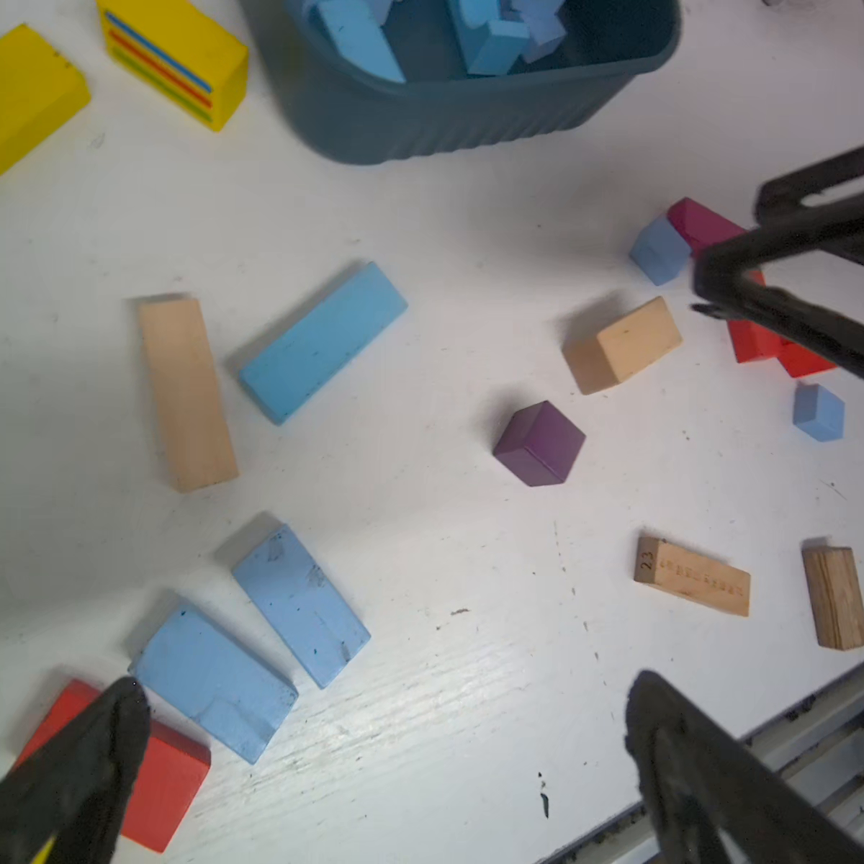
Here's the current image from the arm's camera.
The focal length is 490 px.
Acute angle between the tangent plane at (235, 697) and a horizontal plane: 1°
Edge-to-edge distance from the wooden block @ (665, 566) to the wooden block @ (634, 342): 0.08 meters
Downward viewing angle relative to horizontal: 63°
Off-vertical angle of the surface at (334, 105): 8°
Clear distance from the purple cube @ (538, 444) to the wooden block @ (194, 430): 0.13 meters
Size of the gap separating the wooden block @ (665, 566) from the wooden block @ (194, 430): 0.23 meters
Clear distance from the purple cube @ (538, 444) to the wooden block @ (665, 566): 0.08 meters
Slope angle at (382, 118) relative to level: 80°
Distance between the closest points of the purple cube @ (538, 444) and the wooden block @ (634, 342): 0.04 meters
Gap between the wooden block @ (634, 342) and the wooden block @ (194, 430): 0.20 meters
